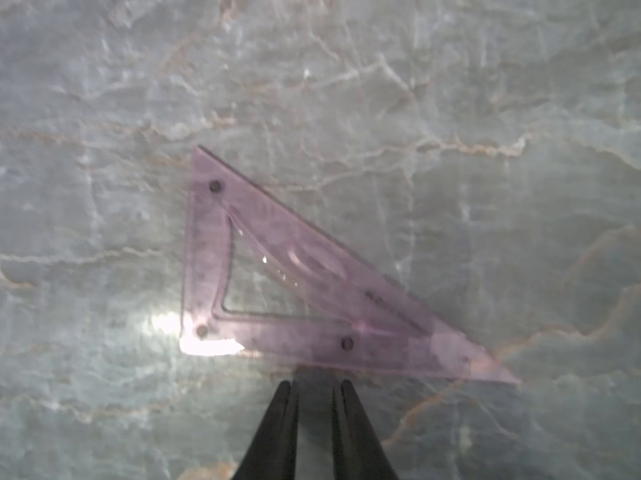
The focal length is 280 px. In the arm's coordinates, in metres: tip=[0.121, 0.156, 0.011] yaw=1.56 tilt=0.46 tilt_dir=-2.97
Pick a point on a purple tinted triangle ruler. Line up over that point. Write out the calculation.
Purple tinted triangle ruler: at (382, 333)
Where the gripper would land: (312, 394)
Error right in the image ≈ 0.024 m
Error up in the image ≈ 0.021 m
Image right, in the arm's axes = (cos(yaw), sin(yaw)) = (cos(1.56), sin(1.56)) = (0.011, 1.000)
Image up, in the arm's axes = (-sin(yaw), cos(yaw)) = (-1.000, 0.011)
Move = error right × image right + error up × image up = 0.024 × (0.011, 1.000) + 0.021 × (-1.000, 0.011) = (-0.021, 0.024) m
New position = tip + move = (0.121, 0.156) + (-0.021, 0.024) = (0.100, 0.180) m
Distance to move = √((-0.021)² + 0.024²) = 0.032 m
Lined up before the move (within 0.02 m)? 0.032 ≥ 0.02, so no
